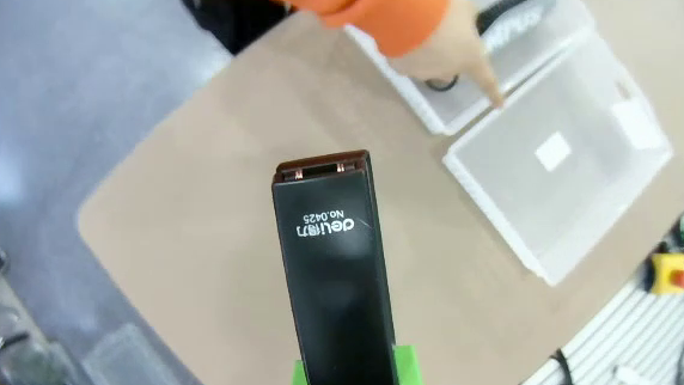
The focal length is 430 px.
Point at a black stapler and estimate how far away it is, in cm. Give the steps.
Position in the image: (336, 321)
Edge pixels: (297, 334), (391, 320)
Apparent size = sqrt((391 - 297)**2 + (334 - 320)**2) = 95 px
True size ~ 2.6 cm
Depth = focal length * true size / apparent size = 430 * 2.6 / 95 = 11.8 cm
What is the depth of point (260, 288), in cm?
54.7
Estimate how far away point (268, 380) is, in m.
0.562
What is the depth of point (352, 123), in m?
0.530
